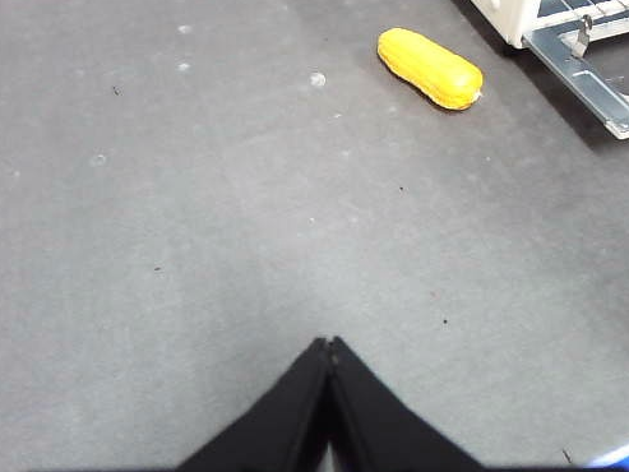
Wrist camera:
In this image, the depth of the table at column 101, row 251 is roughly 48.4 centimeters.
Between pixel column 61, row 207 and pixel column 15, row 45, the object deeper in the scene is pixel column 15, row 45.
Pixel column 377, row 248 lies at roughly 46.5 centimeters from the camera.
The table at column 101, row 251 and pixel column 619, row 87 are 49.9 centimeters apart.
Between pixel column 92, row 204 and pixel column 15, row 45, the distance is 29.1 centimeters.
The distance from the camera to pixel column 92, row 204 is 51.8 centimeters.
